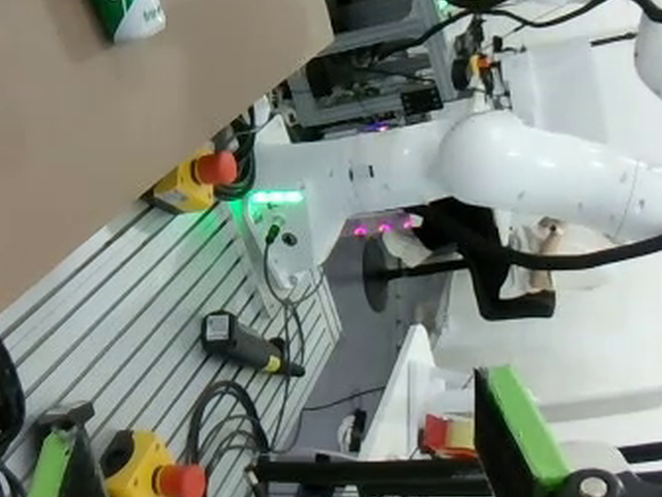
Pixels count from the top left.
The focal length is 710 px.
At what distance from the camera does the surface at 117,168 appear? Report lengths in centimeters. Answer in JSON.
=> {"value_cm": 56.4}
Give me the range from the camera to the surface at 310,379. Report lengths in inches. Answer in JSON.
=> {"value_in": 45.0}
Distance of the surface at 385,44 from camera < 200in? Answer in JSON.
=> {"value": true}
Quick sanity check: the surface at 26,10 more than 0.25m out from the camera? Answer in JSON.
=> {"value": true}
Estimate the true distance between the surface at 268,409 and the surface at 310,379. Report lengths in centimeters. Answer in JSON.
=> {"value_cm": 13.6}
